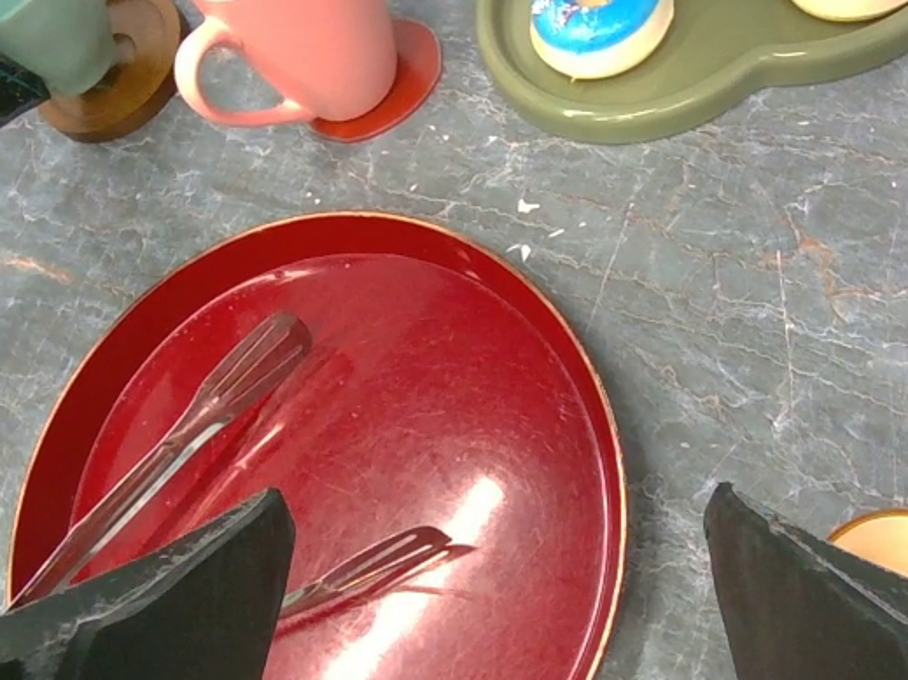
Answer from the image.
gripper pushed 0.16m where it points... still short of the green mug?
Yes
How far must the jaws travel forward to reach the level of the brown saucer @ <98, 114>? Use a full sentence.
The brown saucer @ <98, 114> lies ahead of the gripper tips, along the gripper axis, by 0.352m.
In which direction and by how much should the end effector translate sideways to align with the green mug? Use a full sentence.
I need to move sideways to line up with the green mug, and the move is 0.241m left.
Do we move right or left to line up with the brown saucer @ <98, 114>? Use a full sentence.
With respect to the fingers, the brown saucer @ <98, 114> is located on the left.
